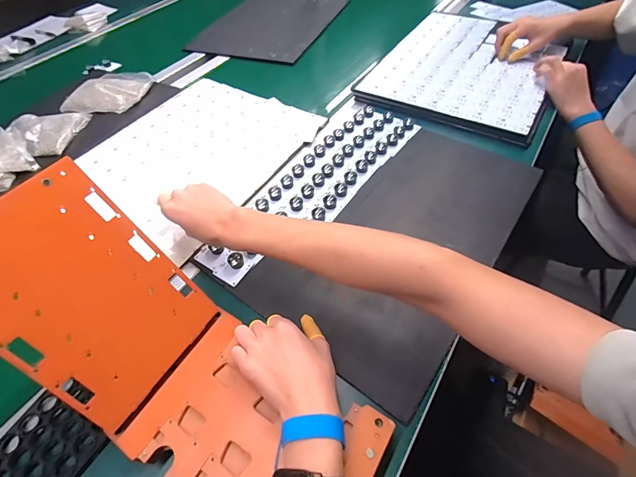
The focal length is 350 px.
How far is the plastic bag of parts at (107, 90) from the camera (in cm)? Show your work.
Endpoints: (60, 111), (154, 79)
Actual size ≈ 24.0 cm
Apparent size = √((154 - 60)² + (111 - 79)²) = 99 px
Depth = focal length · actual size / apparent size = 350 · 24.0 / 99 = 84.8 cm
